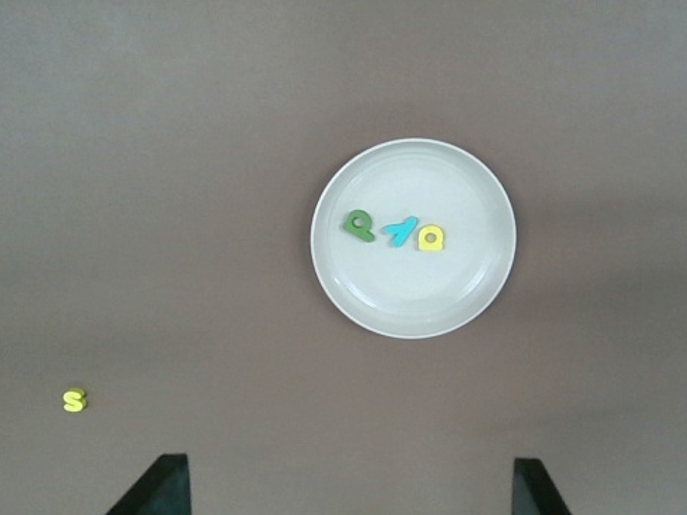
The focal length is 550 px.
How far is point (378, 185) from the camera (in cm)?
53.2
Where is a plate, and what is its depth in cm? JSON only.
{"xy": [412, 233], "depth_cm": 54.6}
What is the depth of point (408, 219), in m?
0.542
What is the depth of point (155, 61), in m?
0.499
